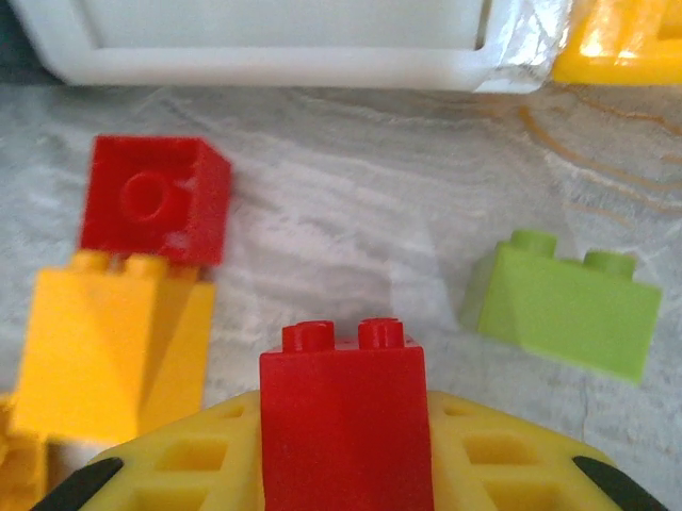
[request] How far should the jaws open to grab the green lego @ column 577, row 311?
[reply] 20mm
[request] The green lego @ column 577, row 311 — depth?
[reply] 81mm
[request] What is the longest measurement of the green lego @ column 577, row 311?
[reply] 44mm
